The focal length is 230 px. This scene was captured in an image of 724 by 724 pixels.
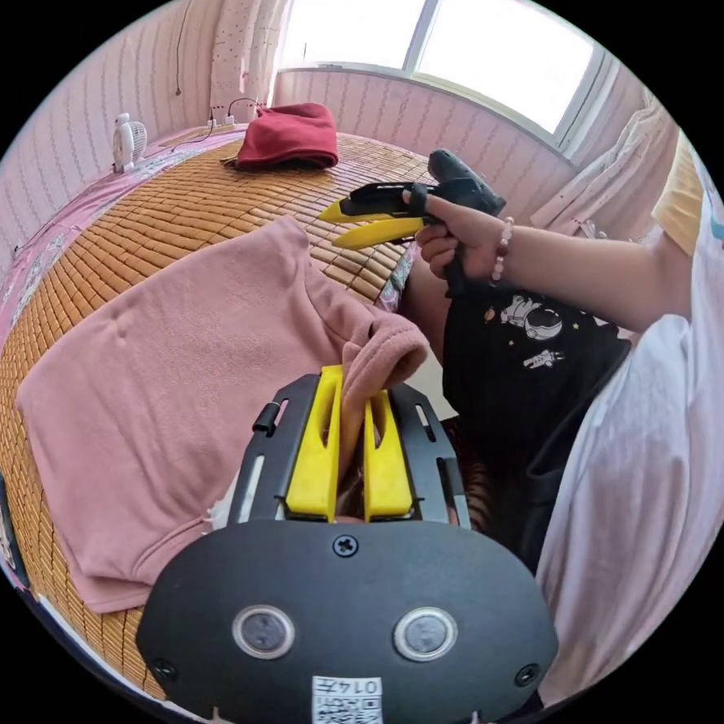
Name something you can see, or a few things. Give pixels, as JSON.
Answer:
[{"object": "folded dark red garment", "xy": [287, 136]}, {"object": "pink long sleeve", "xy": [182, 375]}, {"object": "bamboo mat", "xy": [165, 213]}, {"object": "small white fan", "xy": [128, 142]}]

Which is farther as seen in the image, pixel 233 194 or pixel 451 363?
pixel 233 194

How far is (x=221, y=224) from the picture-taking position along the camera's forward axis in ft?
0.978

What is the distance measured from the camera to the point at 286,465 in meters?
0.067

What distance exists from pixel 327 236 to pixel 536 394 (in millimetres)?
345

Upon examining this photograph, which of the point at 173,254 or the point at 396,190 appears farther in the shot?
the point at 173,254

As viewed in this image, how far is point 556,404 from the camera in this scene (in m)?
0.160

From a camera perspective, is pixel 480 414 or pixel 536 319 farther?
pixel 480 414

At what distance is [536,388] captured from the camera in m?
0.180

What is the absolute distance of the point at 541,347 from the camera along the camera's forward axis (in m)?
0.183

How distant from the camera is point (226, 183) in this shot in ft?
1.220

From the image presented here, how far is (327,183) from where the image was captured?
16.35 inches

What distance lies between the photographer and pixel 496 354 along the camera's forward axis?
0.223 m

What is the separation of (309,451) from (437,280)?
0.320m

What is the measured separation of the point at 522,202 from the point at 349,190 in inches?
52.75

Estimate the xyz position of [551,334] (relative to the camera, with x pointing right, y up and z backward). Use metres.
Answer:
(0.186, 0.028, -0.178)

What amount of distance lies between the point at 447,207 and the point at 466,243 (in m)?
0.043

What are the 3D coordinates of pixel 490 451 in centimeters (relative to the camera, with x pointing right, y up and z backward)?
(15.0, -10.3, -23.0)
